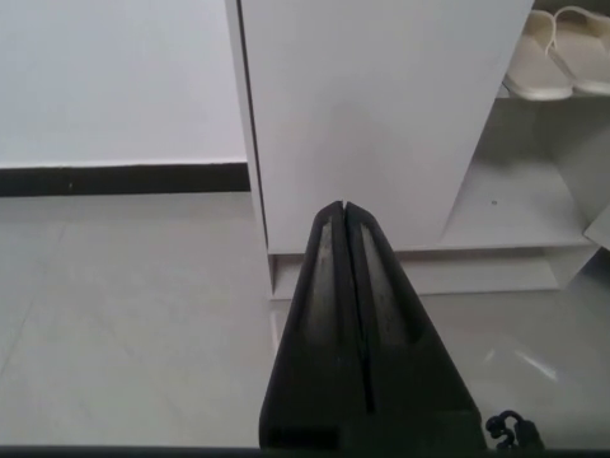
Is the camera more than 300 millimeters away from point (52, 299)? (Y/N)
Y

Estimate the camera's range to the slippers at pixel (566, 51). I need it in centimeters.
about 46.3 centimeters

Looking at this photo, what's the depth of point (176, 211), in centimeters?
about 70.9 centimeters

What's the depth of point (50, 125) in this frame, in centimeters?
about 63.1 centimeters

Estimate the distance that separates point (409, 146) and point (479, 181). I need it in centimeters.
about 23.6 centimeters

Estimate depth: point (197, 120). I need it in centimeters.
about 63.8 centimeters

